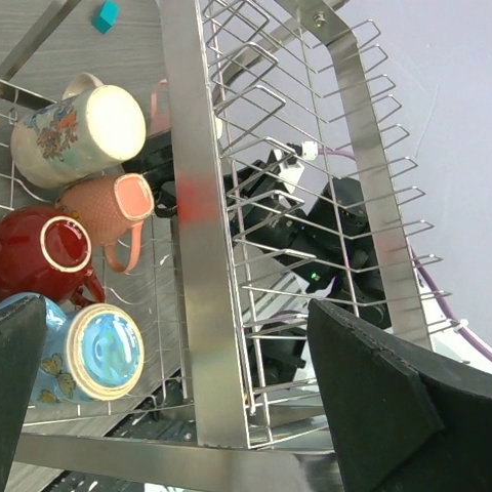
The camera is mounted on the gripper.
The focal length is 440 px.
> To make more packing room between the gripper and the red mug at (39, 245), which direction should the red mug at (39, 245) be pushed, as seen from the camera, left or right?
left
> If you cropped rows off the bottom of the photo one at a time, which of the light blue mug at (90, 369) or the red mug at (39, 245) would disappear first?
the light blue mug
> Trimming the image from the bottom edge upward, which of the light blue mug at (90, 369) or the red mug at (39, 245) stays visible longer?
the red mug
